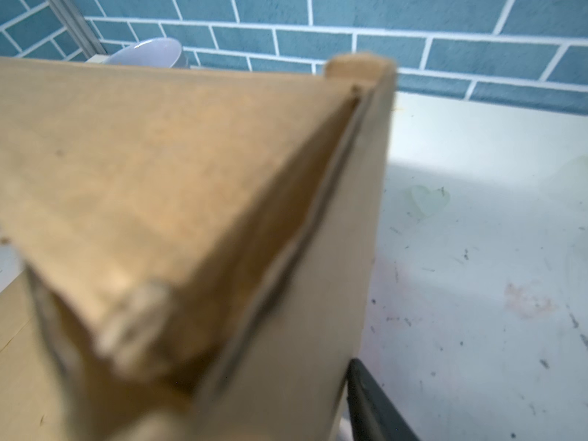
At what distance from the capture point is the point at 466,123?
292 millimetres

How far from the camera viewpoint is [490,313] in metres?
0.18

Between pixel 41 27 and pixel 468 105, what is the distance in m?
0.80

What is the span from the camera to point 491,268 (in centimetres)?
20.3

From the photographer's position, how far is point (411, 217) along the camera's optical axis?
9.30 inches

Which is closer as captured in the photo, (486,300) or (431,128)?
(486,300)

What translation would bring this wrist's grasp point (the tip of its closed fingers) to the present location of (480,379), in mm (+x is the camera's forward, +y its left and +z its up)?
(72, -127, -44)

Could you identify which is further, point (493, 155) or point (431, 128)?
point (431, 128)

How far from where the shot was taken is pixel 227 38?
434 millimetres

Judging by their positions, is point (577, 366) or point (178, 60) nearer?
point (577, 366)

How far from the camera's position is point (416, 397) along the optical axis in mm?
163

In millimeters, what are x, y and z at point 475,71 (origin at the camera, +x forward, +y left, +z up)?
(319, -219, 169)

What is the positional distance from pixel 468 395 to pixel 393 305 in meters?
0.07

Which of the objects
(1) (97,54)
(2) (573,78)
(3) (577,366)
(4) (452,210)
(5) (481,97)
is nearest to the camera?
(3) (577,366)

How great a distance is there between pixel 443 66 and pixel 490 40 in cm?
4.7

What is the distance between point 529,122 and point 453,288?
8.35 inches

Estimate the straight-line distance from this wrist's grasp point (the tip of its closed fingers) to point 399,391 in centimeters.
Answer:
11.7

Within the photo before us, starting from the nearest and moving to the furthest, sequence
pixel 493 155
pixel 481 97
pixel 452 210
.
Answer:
pixel 452 210 → pixel 493 155 → pixel 481 97

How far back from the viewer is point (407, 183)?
0.26 metres

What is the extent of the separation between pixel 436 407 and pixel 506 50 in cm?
34.8

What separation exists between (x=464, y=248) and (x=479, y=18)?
9.47 inches

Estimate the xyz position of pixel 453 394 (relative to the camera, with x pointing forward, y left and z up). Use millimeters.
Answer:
(161, -103, -106)

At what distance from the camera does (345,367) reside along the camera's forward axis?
67 millimetres

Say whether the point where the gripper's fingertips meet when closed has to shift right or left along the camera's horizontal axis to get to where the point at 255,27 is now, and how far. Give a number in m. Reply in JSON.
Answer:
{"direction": "left", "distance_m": 0.056}

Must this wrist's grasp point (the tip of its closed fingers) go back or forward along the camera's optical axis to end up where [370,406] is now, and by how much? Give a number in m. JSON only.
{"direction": "back", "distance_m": 0.023}

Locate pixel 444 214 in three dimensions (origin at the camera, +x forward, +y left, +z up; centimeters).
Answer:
(23.4, -13.8, 0.5)

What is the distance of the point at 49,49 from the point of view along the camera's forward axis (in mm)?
534
